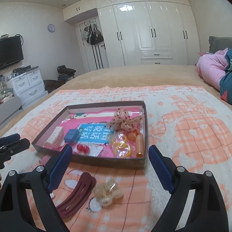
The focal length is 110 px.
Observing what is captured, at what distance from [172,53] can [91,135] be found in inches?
105.38

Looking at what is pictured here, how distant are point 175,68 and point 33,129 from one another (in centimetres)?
143.7

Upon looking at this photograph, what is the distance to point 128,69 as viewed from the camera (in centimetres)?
123.0

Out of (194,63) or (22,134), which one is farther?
(194,63)

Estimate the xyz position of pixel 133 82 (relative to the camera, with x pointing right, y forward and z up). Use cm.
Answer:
(11.8, 70.5, 22.5)

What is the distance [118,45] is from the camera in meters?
2.23

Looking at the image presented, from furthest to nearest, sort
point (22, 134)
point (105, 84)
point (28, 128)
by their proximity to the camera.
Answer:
point (105, 84)
point (28, 128)
point (22, 134)

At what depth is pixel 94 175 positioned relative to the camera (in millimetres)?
194

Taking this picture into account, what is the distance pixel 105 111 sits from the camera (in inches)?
15.50

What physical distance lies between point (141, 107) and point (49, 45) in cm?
257.8

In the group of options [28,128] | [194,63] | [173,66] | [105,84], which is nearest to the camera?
[28,128]

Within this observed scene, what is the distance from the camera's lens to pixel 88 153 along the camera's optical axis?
0.757 ft

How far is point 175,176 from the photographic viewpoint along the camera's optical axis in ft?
0.21

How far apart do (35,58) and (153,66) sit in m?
2.09

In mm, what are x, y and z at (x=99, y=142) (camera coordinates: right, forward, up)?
(-41, 273, -67)

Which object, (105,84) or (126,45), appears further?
(126,45)

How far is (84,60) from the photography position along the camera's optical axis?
3.11 meters

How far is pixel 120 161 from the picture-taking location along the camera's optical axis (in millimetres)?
185

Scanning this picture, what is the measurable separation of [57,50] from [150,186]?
2894 mm

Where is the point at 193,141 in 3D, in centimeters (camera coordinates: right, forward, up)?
(18.9, 21.4, -5.9)

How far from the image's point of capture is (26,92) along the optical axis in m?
1.16

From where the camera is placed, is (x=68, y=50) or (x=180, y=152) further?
(x=68, y=50)

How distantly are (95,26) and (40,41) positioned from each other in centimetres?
168.1
